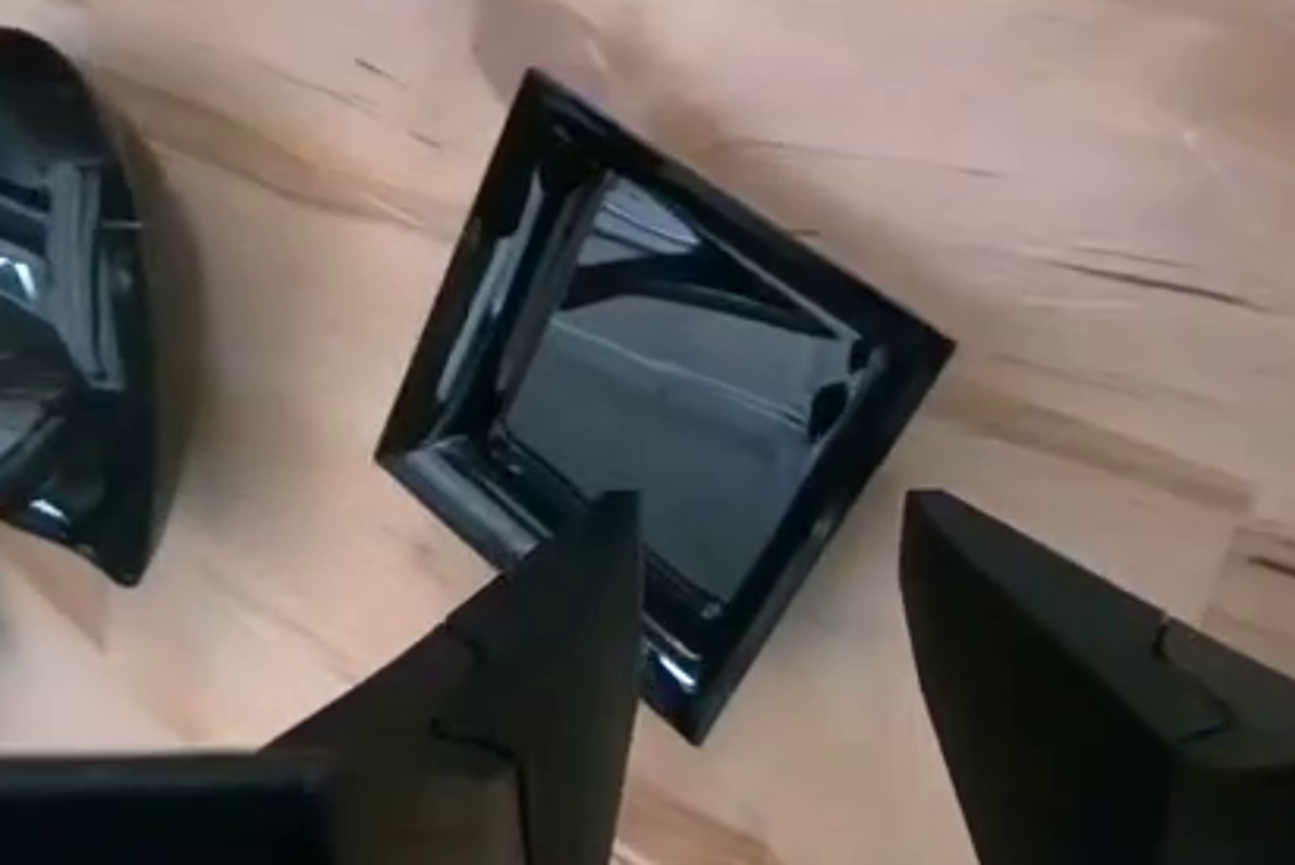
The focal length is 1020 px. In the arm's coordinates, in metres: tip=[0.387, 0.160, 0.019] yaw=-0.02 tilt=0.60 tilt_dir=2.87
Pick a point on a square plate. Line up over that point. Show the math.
Square plate: at (667, 429)
Spot straight below the gripper: (845, 485)
Error right in the image ~ -0.027 m
Error up in the image ~ 0.001 m
Image right, in the arm's axes = (cos(yaw), sin(yaw)) = (cos(-0.02), sin(-0.02)) = (1.000, -0.020)
Image up, in the arm's axes = (-sin(yaw), cos(yaw)) = (0.020, 1.000)
Move = error right * image right + error up * image up = -0.027 * (1.000, -0.020) + 0.001 * (0.020, 1.000) = (-0.027, 0.002) m
Goal = tip + move = (0.387, 0.160) + (-0.027, 0.002) = (0.360, 0.162) m
Distance to move = sqrt((-0.027)**2 + 0.002**2) = 0.027 m
Lined up to begin with (within 0.02 m)? 0.027 >= 0.02, so no
